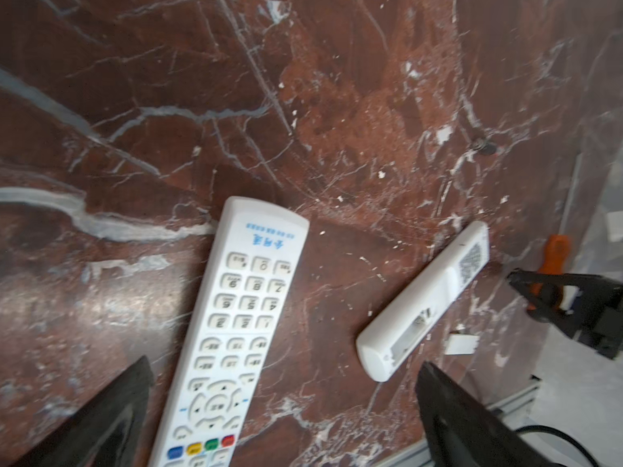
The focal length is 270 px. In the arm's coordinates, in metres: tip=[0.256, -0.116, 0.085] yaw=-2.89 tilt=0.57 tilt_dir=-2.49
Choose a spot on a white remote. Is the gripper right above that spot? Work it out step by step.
White remote: at (260, 233)
Spot straight below the gripper: (225, 306)
Gap right in the image ≈ 0.020 m
Gap up in the image ≈ 0.033 m
Image right, in the arm's axes = (cos(yaw), sin(yaw)) = (cos(-2.89), sin(-2.89)) = (-0.969, -0.249)
Image up, in the arm's axes = (-sin(yaw), cos(yaw)) = (0.249, -0.969)
Move = gap right · image right + gap up · image up = 0.020 · (-0.969, -0.249) + 0.033 · (0.249, -0.969) = (-0.011, -0.037) m
Goal = tip + move = (0.256, -0.116) + (-0.011, -0.037) = (0.245, -0.153) m
Distance to move = √((-0.011)² + (-0.037)²) = 0.039 m
Lined up (within 0.02 m)? 0.039 ≥ 0.02, so no
